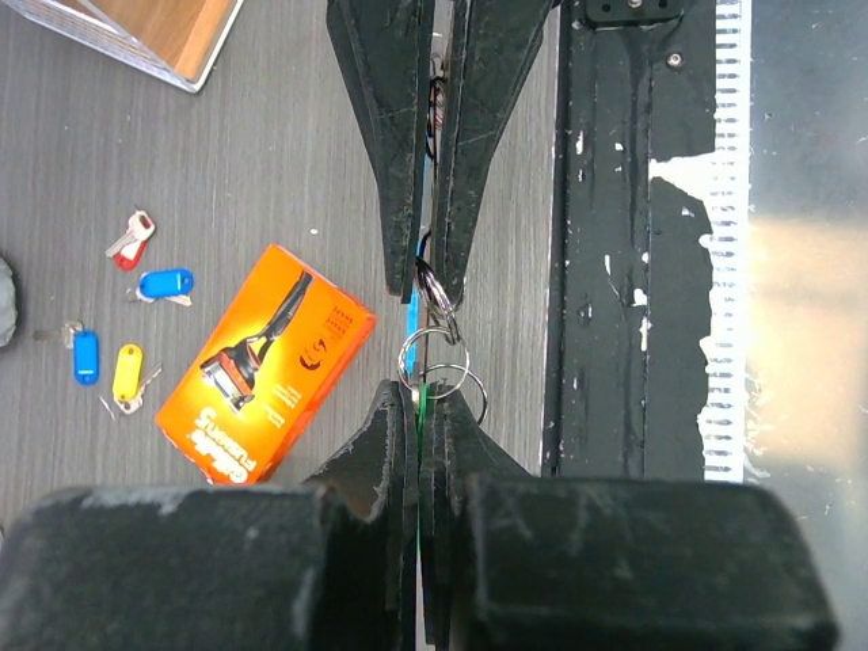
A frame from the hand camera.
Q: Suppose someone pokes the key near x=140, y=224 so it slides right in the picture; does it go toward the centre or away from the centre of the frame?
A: Toward the centre.
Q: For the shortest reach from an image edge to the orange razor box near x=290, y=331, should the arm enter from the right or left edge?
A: Left.
